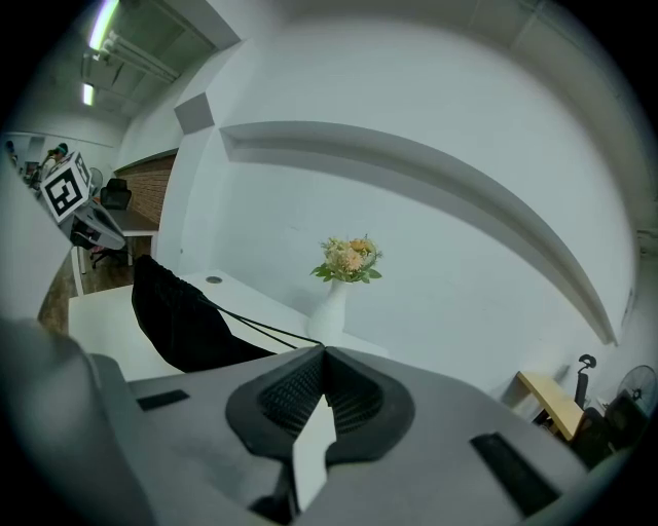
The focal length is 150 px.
Operator: How far is the point at x=236, y=192 from where the picture was taken?
Robot: Roughly 75.3 cm.
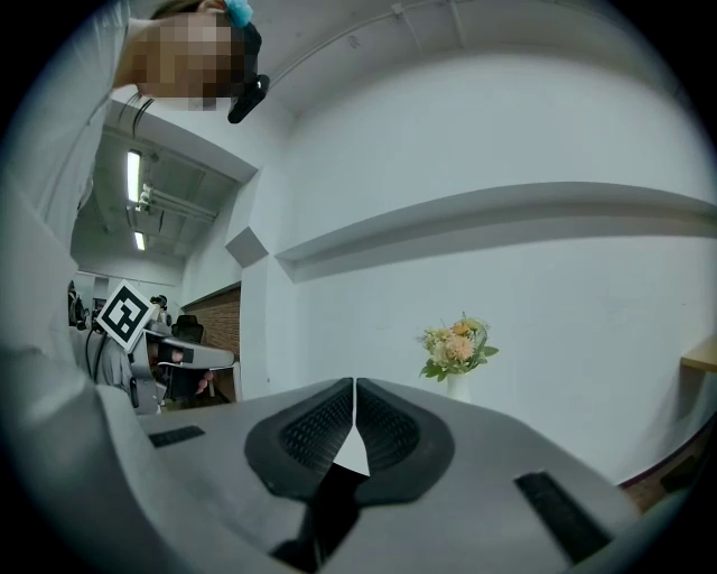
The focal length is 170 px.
Operator: How far is the point at x=215, y=332 from where the picture was taken?
Robot: Roughly 180.7 cm.
